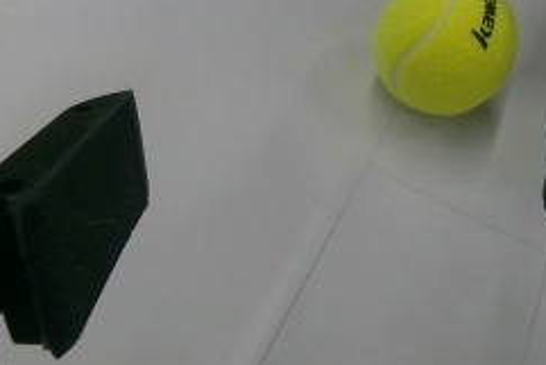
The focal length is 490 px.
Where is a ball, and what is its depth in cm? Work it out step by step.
Position in the image: (447, 46)
Endpoints: (374, 43), (517, 43)
Apparent span = 517 - 374 = 143 px
Real span ≈ 6.3 cm
Depth = focal length · real span / apparent span = 490 · 6.3 / 143 = 21.6 cm
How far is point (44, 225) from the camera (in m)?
0.069
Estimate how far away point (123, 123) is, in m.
0.090
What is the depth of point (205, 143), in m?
0.234
